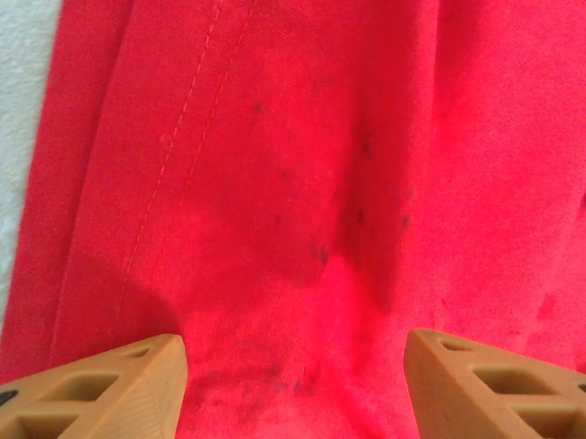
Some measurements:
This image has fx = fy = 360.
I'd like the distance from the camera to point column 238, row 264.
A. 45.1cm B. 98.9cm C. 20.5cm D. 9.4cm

D. 9.4cm

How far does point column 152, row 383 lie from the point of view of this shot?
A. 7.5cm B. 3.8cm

A. 7.5cm

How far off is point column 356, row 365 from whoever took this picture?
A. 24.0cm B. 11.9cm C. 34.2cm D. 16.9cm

B. 11.9cm

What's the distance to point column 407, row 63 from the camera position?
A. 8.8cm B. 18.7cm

A. 8.8cm

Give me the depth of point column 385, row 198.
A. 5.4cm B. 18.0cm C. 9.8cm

C. 9.8cm

